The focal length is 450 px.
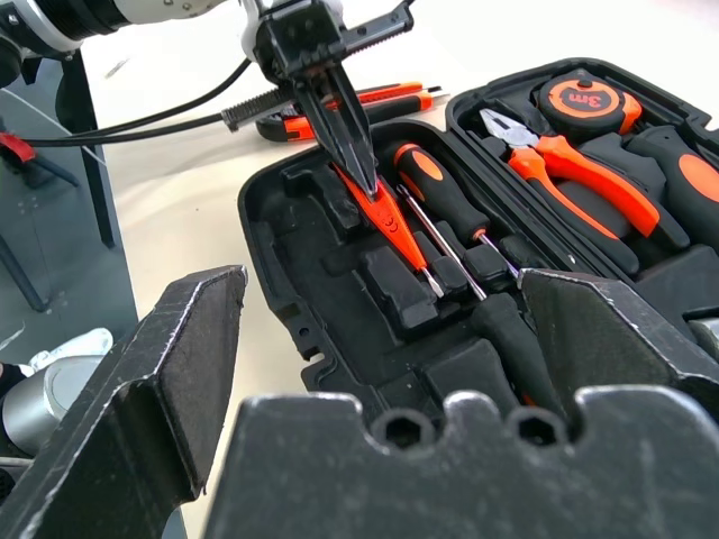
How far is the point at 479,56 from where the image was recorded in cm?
40.3

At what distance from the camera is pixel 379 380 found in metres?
0.216

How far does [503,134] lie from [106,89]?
0.365 m

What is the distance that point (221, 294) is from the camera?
0.086 metres

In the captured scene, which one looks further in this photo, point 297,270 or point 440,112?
point 440,112

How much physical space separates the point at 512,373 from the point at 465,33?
36.0 cm

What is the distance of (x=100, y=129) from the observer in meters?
0.363

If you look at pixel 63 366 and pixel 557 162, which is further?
pixel 63 366

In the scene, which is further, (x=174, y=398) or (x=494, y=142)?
(x=494, y=142)

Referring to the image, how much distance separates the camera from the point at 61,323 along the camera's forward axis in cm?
119.8

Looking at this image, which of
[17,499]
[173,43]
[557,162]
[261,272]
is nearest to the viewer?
[17,499]

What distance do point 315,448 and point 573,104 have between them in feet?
1.058

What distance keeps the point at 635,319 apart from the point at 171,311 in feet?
0.230

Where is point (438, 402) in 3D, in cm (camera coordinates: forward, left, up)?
(19.5, -3.6, -6.0)

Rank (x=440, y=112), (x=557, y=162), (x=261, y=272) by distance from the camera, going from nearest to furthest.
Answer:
1. (x=261, y=272)
2. (x=557, y=162)
3. (x=440, y=112)

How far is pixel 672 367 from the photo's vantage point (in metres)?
0.058

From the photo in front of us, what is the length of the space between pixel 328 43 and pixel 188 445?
8.50 inches

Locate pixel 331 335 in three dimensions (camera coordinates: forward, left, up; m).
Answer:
(0.231, 0.013, -0.036)

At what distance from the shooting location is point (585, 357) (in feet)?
0.252

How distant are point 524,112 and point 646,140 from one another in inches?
3.02

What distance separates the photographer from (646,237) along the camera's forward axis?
0.804 feet

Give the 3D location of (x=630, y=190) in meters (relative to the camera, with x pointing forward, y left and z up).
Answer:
(0.251, -0.153, 0.042)

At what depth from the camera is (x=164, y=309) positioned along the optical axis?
2.73 inches
